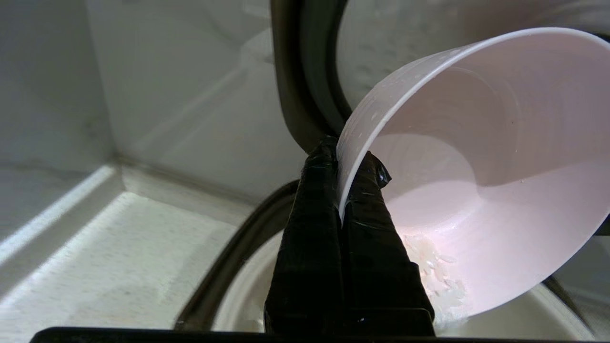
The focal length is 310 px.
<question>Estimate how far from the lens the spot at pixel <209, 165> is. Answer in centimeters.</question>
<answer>That's 38.7 centimeters.</answer>
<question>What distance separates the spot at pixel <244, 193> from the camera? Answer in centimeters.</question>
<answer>The depth is 39.8 centimeters.</answer>
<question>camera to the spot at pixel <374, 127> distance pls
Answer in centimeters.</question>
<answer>It's about 9.6 centimeters away.</answer>
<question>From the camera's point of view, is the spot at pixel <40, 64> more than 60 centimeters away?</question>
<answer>no</answer>
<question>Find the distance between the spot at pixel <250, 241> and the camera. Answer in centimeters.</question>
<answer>Its depth is about 21.7 centimeters.</answer>
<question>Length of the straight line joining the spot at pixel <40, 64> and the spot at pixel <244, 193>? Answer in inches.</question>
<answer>The distance is about 9.3 inches.</answer>
